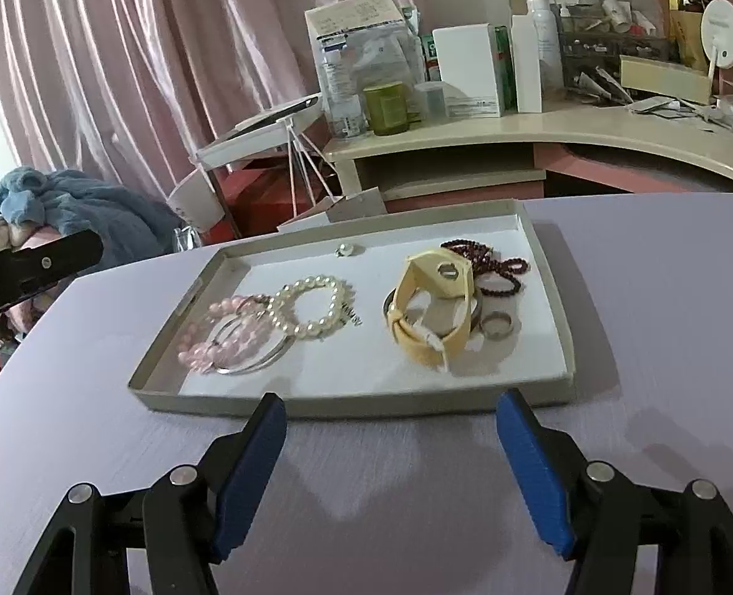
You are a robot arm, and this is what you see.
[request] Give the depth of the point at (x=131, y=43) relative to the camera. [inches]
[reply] It's 31.3 inches away.
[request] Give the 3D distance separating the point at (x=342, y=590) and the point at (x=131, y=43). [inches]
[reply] About 51.2 inches apart.
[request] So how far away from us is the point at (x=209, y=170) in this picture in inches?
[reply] Close to 27.2 inches.
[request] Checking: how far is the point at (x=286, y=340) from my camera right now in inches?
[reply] Around 11.1 inches.
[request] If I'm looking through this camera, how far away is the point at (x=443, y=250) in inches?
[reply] Approximately 9.9 inches.
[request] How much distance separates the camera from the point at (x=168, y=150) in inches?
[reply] The camera is 40.3 inches from the point at (x=168, y=150).
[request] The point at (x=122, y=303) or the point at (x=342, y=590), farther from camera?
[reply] Looks like the point at (x=122, y=303).
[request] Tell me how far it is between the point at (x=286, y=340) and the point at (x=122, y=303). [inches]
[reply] Around 11.8 inches, point to point.
